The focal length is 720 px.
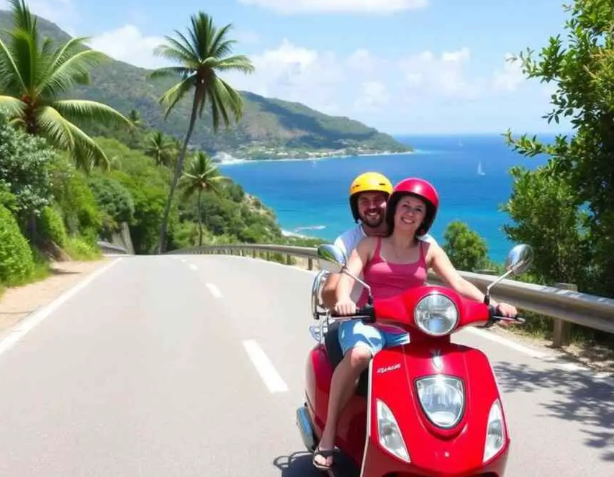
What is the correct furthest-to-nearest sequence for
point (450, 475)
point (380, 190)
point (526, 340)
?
point (526, 340) → point (380, 190) → point (450, 475)

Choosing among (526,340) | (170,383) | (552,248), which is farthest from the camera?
(552,248)

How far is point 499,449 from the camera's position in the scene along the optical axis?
9.98ft

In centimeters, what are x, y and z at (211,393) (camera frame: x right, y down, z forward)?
(-84, 137, 640)

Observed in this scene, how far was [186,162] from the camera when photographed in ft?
239

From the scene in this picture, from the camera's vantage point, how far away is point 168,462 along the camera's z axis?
15.4 feet

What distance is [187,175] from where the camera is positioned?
2361 inches

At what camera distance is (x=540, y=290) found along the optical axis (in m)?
7.77

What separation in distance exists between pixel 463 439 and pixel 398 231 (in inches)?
53.4

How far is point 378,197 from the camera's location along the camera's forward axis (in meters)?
4.39

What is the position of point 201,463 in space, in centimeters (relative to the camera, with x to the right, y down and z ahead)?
(-68, 145, 466)

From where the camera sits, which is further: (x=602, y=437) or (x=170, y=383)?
(x=170, y=383)

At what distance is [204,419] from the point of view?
5.60 m

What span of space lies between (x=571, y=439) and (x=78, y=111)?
1974 cm

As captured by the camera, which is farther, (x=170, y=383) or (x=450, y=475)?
(x=170, y=383)

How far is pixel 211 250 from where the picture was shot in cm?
4234

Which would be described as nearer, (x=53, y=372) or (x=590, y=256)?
(x=53, y=372)

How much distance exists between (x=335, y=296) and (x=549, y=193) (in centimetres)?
677

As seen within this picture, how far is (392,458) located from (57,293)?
13.0 m

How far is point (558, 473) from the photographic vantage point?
440 cm

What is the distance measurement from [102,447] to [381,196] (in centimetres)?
257

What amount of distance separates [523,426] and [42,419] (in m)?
3.68

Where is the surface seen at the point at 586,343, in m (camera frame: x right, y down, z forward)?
(3.23, 1.21, 8.31)
